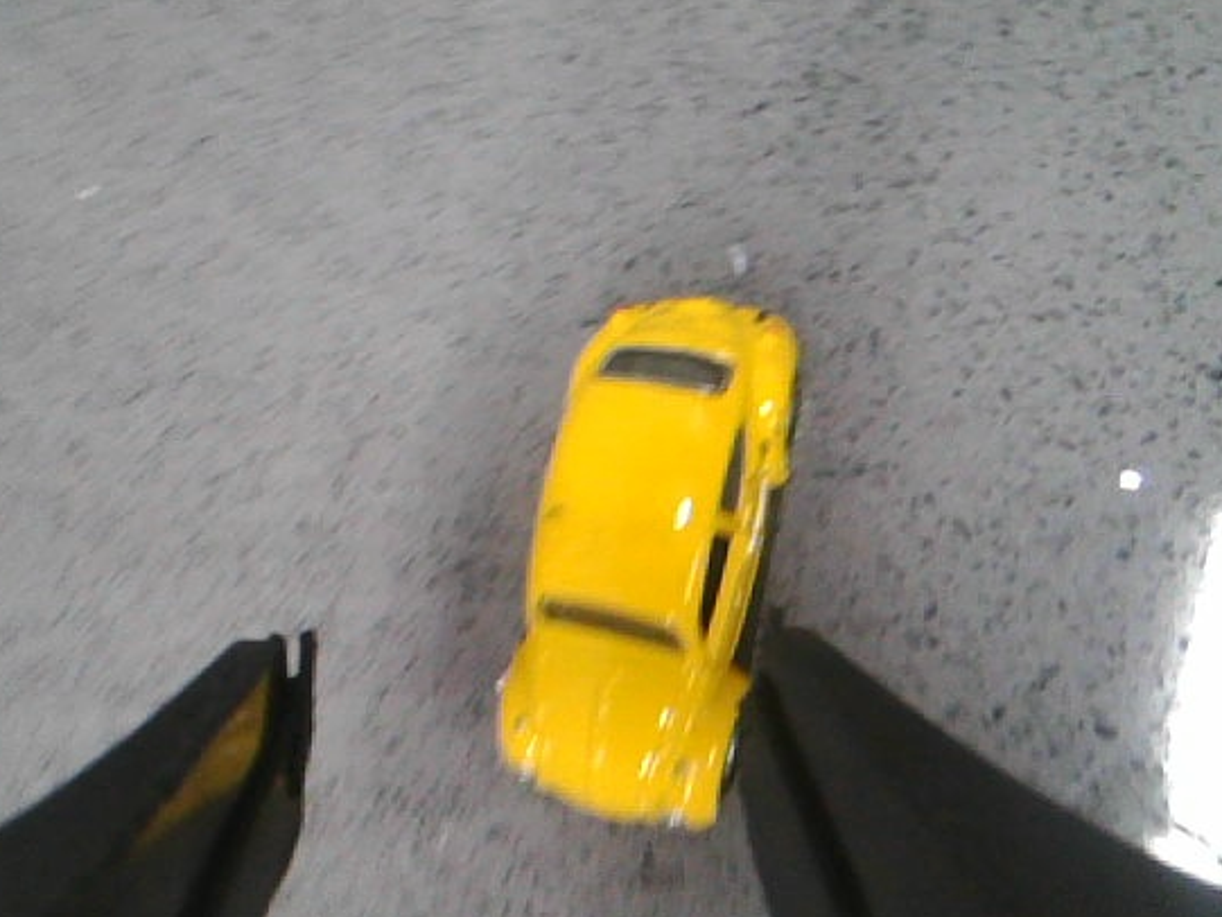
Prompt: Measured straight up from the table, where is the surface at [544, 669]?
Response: 1.0 inches

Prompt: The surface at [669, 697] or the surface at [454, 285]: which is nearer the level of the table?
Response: the surface at [454, 285]

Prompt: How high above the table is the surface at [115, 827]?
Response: 6.8 inches

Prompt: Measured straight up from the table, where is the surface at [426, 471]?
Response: 0.0 inches

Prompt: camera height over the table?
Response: 9.4 inches

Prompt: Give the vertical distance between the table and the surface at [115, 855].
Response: 6.9 inches

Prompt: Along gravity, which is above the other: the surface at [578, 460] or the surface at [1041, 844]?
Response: the surface at [1041, 844]

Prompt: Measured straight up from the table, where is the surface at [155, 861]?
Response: 6.6 inches

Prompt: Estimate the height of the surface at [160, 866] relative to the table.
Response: 6.6 inches

